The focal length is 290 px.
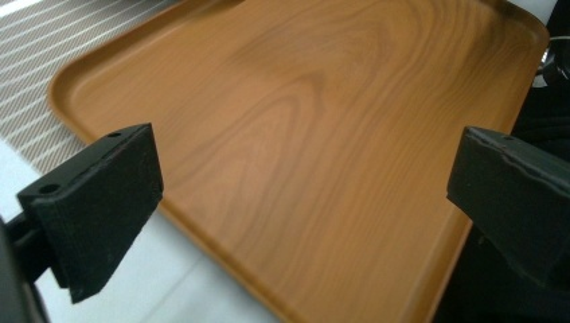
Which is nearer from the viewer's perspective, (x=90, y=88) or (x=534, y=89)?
(x=90, y=88)

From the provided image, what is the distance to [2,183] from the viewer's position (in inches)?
6.44

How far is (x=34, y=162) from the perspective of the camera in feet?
0.564

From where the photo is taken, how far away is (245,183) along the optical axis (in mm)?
180

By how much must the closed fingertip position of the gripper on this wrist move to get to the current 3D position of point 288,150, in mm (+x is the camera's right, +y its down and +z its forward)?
(-3, -3, 88)

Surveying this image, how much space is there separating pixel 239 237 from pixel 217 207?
22 mm

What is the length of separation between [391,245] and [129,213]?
149mm

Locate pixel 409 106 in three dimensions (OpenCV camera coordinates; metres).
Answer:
(0.098, -0.043, 0.229)

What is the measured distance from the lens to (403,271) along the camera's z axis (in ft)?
0.553

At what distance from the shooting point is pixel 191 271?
0.156 metres

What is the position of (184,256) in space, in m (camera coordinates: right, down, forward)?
(-0.055, 0.052, 0.160)

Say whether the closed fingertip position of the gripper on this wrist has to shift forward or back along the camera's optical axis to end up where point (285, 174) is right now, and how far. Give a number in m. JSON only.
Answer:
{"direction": "forward", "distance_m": 0.079}

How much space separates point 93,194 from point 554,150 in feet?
0.957

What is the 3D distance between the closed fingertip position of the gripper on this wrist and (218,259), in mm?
78

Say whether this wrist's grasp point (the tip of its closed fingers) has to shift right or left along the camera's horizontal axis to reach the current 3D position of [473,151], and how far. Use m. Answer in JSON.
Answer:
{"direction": "right", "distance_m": 0.046}

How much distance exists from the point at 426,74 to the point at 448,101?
3.0cm

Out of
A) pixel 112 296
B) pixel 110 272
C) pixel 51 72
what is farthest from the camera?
pixel 51 72

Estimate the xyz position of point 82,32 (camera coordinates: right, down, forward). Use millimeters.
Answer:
(-155, -99, 222)

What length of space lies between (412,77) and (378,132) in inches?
2.78

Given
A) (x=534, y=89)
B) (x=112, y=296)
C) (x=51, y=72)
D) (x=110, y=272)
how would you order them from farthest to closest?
(x=534, y=89)
(x=51, y=72)
(x=112, y=296)
(x=110, y=272)

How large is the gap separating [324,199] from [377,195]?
0.116 feet

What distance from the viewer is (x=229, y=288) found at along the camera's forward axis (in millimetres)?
155

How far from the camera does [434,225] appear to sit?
0.185 metres

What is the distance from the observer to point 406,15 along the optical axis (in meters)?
0.285

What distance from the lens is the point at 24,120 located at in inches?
7.23

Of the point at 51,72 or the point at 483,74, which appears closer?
the point at 51,72
